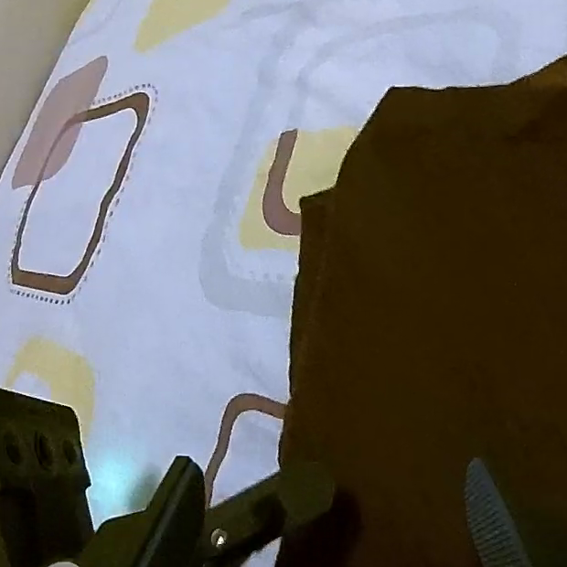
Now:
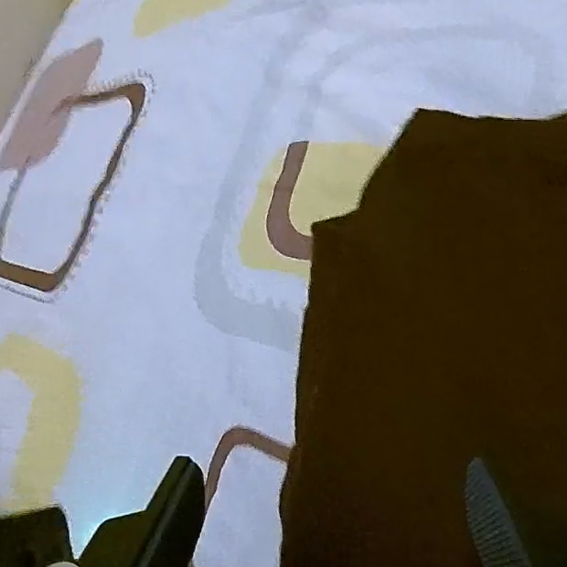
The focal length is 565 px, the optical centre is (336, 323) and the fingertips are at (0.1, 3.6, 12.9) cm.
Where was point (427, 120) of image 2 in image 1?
[399, 96]
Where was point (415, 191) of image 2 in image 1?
[390, 166]
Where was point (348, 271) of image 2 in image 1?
[333, 245]
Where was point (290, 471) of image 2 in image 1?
[284, 446]
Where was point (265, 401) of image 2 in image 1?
[264, 369]
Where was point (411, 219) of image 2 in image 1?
[388, 196]
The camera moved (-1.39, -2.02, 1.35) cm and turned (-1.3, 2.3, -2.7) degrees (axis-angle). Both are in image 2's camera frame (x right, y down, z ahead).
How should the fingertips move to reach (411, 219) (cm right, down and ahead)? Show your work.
In image 1: (388, 196)
Lens distortion: small
With the camera's turn undone = (388, 196) rotated by (1.3, -2.3, 2.7) degrees = (372, 185)
Shift in x = 372 - 411 = -39 px
Pixels from centre = 372 - 336 = 36 px
Depth = (focal length * move right - pixels from centre * move ahead) / shift = (565 * (-1.39) - 36 * 1.35) / (-39) = (-785.35 - 48.6) / (-39) = -833.95 / (-39) = 21.4 cm
Right of the camera = (x - centre x) * depth / focal length = (411 - 336) * 21.4 / 565 = 2.8 cm
Down from the camera = (y - centre y) * depth / focal length = (219 - 323) * 21.4 / 565 = -3.9 cm
From the fingertips = (right, down, depth) - fingertips = (2.8, -3.9, 21.4) - (0.1, 3.6, 12.9) = (2.7, -7.5, 8.5) cm
Would closing now pinch that exact spot? no
